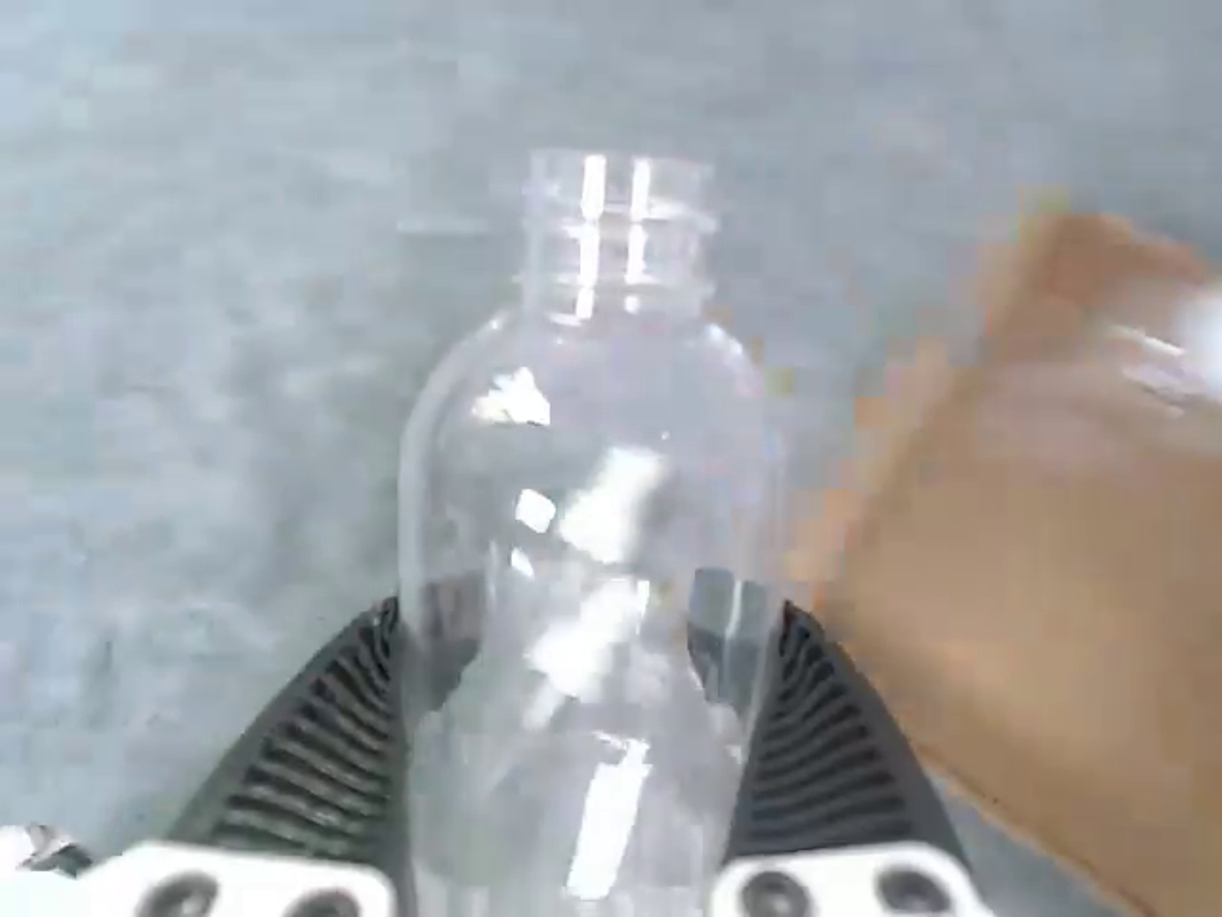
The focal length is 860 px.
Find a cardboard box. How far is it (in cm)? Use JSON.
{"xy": [1070, 572], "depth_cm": 27.7}
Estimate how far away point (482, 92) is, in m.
0.305
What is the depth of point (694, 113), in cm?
30.2
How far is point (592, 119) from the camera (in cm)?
30.3
